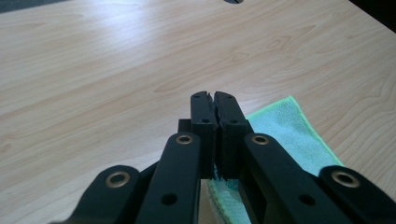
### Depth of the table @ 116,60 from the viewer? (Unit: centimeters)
About 26.5 centimeters

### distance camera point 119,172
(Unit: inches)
About 2.5 inches

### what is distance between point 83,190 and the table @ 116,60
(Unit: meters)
About 0.161 meters

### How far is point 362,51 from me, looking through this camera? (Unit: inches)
About 13.9 inches

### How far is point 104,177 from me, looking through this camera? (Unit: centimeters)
About 6.1 centimeters

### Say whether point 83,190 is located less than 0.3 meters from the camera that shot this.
Yes

